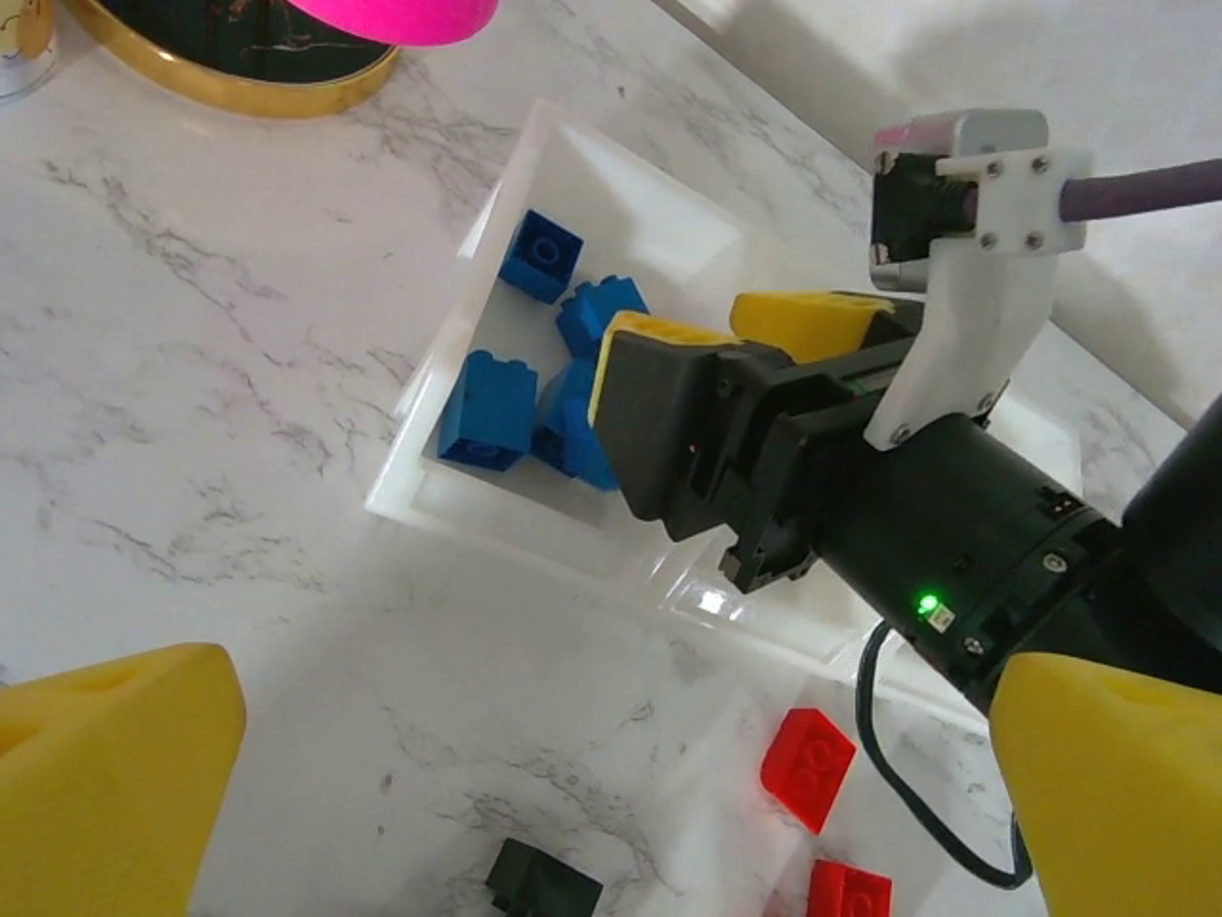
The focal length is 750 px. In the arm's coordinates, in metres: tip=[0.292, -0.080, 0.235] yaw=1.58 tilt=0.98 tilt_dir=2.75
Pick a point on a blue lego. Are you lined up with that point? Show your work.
Blue lego: pixel (541, 258)
Spot straight below the gripper: (317, 710)
Offset right in the picture: about 0.070 m
Offset up in the picture: about 0.207 m
Picture right, in the arm's axes = (cos(yaw), sin(yaw)) = (cos(1.58), sin(1.58)) = (-0.009, 1.000)
Picture up, in the arm's axes = (-sin(yaw), cos(yaw)) = (-1.000, -0.009)
Move = offset right * picture right + offset up * picture up = 0.070 * (-0.009, 1.000) + 0.207 * (-1.000, -0.009) = (-0.208, 0.068) m
Target = tip + move = (0.292, -0.080) + (-0.208, 0.068) = (0.084, -0.012) m
Distance to move = sqrt((-0.208)^2 + 0.068^2) = 0.219 m
Lined up (within 0.02 m)? 0.219 >= 0.02, so no
